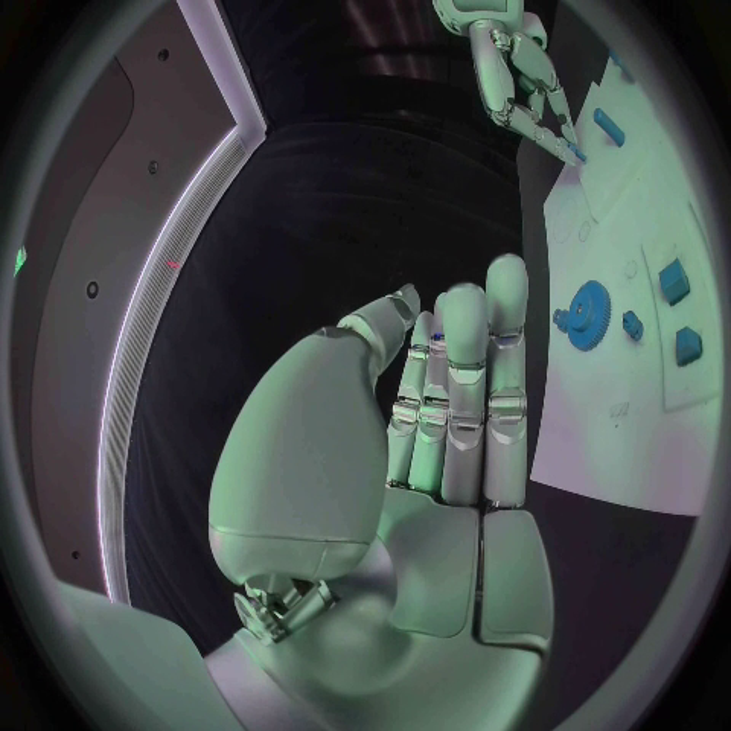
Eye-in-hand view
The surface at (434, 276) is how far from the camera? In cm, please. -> Around 65.3 centimeters
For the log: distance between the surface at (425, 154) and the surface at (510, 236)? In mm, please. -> Around 498 millimeters
